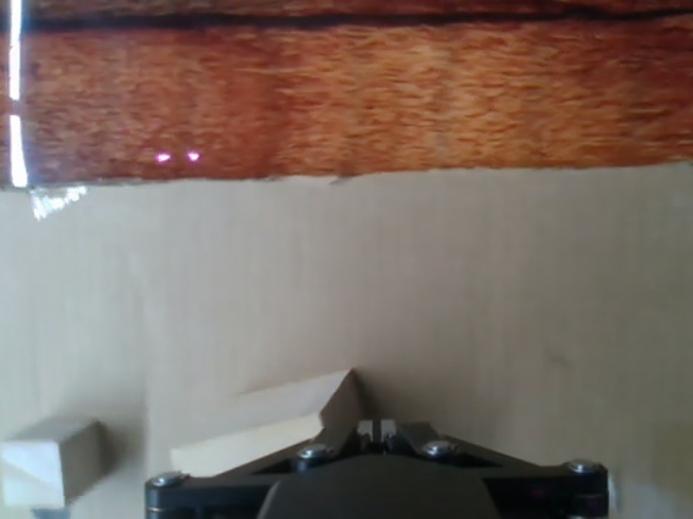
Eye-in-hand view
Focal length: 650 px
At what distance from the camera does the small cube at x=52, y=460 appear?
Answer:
29.3 cm.
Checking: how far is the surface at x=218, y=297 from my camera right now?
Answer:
30.4 cm.
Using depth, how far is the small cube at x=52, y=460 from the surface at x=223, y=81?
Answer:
18.3 cm.
